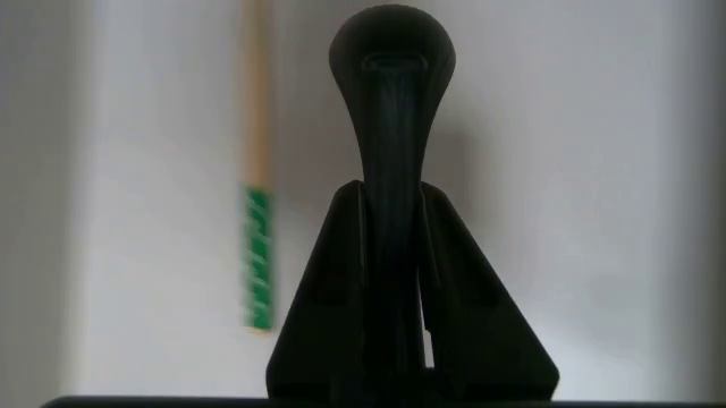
point (321,129) depth (mm):
191
point (172,73) depth (mm):
200
point (199,356) depth (mm):
199
point (289,209) depth (mm):
193
point (101,160) depth (mm):
203
point (143,121) depth (mm):
201
point (289,209)–point (673,189) distance (mm):
182
